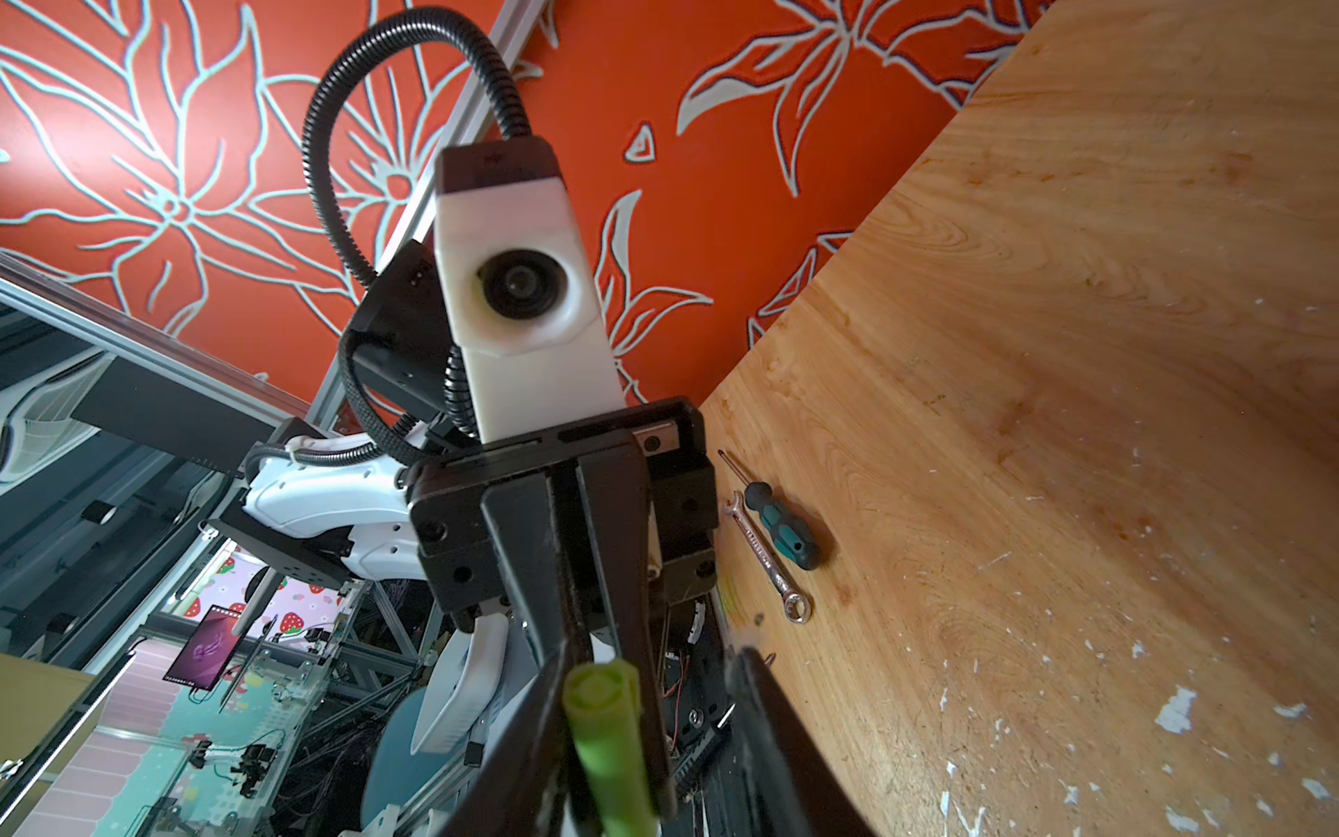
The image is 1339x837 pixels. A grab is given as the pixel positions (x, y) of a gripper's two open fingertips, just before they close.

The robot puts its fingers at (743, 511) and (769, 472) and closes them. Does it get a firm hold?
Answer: No

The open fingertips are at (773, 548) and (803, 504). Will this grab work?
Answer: Yes

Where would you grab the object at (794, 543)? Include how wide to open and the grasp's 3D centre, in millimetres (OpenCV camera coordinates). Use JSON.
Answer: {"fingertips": [[777, 566], [799, 497]], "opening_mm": 63, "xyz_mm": [122, 108, 427]}

